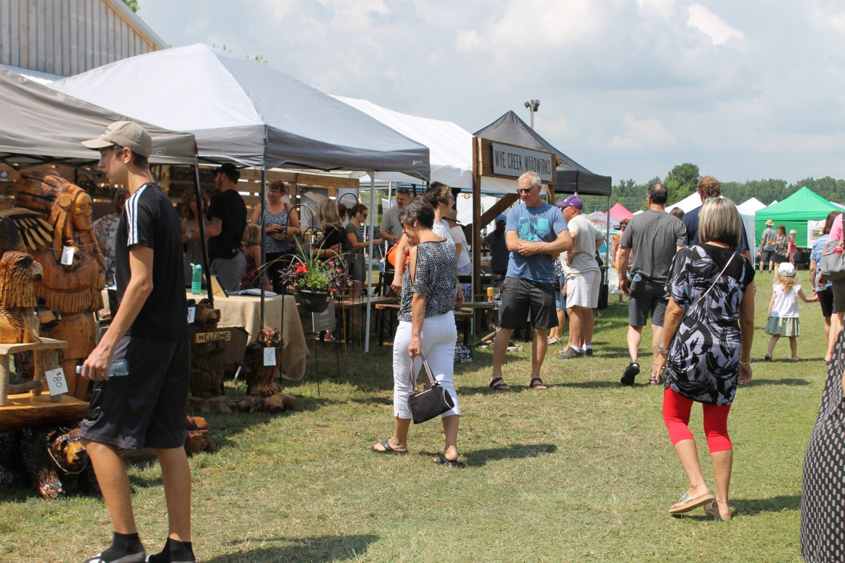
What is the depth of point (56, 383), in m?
4.30
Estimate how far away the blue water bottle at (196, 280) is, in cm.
715.6
